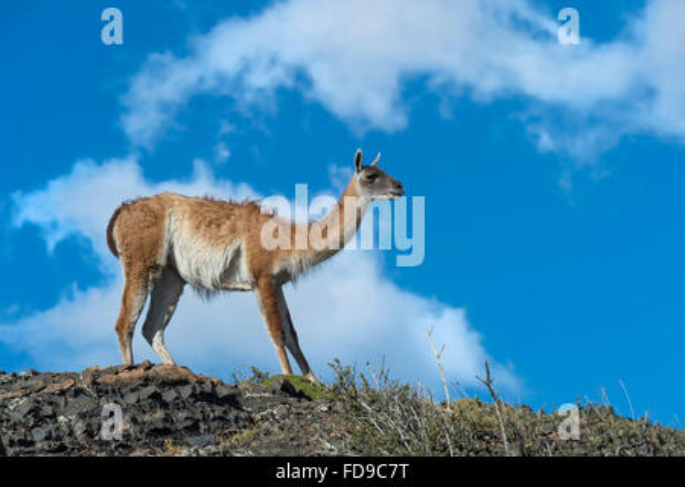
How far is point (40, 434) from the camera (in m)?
10.344
